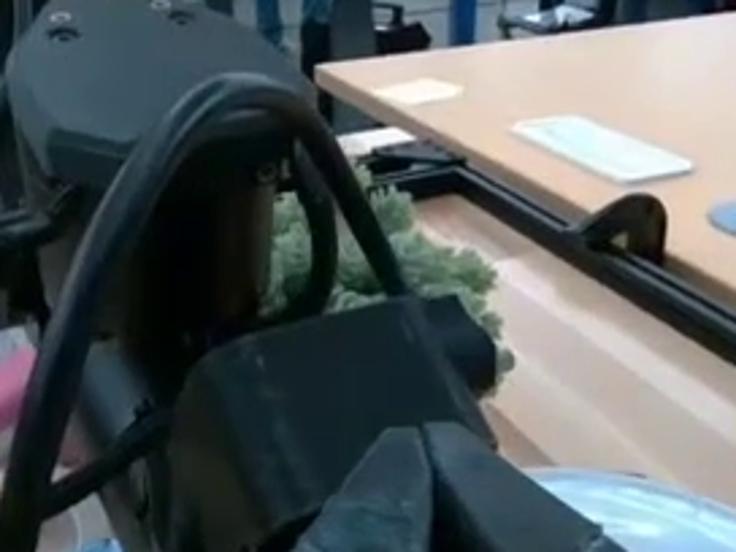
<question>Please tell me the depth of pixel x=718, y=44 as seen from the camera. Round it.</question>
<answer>1.22 m</answer>
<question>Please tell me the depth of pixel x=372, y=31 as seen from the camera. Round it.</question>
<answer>2.10 m</answer>
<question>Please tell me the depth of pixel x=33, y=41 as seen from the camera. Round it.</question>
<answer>0.18 m</answer>
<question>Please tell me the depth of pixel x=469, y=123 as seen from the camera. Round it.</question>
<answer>0.89 m</answer>
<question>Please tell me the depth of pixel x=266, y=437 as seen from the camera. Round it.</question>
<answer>0.14 m</answer>
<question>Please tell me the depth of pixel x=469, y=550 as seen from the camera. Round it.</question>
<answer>0.08 m</answer>
